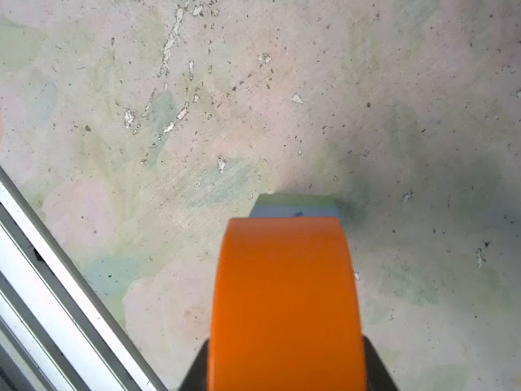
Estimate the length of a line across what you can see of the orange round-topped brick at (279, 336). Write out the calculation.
Real span ≈ 3.1 cm
Edge pixels: (210, 336), (361, 336)
Span in pixels = 361 - 210 = 151 px
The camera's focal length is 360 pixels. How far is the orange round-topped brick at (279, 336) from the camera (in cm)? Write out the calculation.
Depth = focal length · real span / span in pixels = 360 · 3.1 / 151 = 7.4 cm
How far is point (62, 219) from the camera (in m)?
0.241
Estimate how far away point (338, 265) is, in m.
0.083
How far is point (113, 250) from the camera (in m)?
0.241
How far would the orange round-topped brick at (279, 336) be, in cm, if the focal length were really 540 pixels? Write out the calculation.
Depth = focal length · real span / span in pixels = 540 · 3.1 / 151 = 11.1 cm
